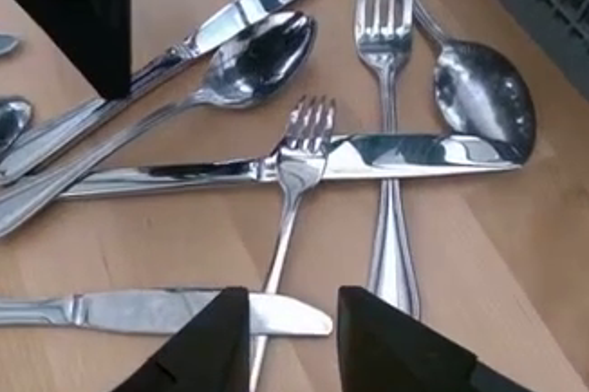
Say how far the tool tip is from the fork at column 297, row 130. Use meters. Tell me briefly.
=> 0.166 meters.
Which direction, left or right, aligns the end effector with the knife at column 80, row 311? Tell me briefly.
=> Looks like left.
Robot self-check: advance 0.2 meters in gripper direction; still short of the knife at column 80, row 311?
=> No
